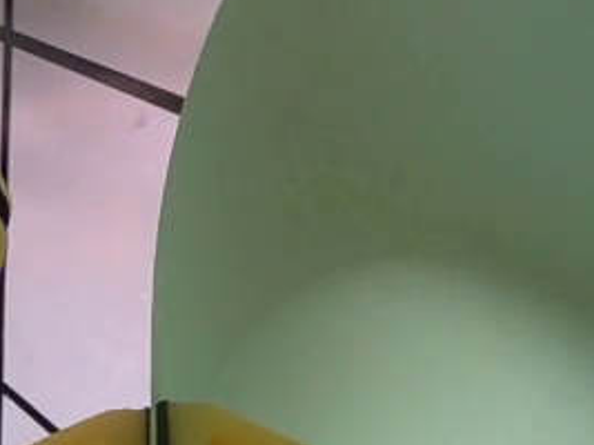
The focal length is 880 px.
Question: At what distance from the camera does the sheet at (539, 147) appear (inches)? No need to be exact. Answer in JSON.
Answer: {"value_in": 5}

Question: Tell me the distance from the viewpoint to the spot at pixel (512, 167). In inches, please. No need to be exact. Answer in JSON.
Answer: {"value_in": 5}

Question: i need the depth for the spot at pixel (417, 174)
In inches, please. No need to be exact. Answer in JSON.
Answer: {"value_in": 5}

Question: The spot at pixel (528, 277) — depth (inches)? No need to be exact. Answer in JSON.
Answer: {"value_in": 5}

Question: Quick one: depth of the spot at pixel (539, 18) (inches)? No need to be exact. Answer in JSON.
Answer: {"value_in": 5}

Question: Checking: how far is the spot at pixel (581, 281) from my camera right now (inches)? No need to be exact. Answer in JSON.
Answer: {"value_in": 5}

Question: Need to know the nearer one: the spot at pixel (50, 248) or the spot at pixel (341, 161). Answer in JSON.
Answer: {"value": "spot at pixel (341, 161)"}

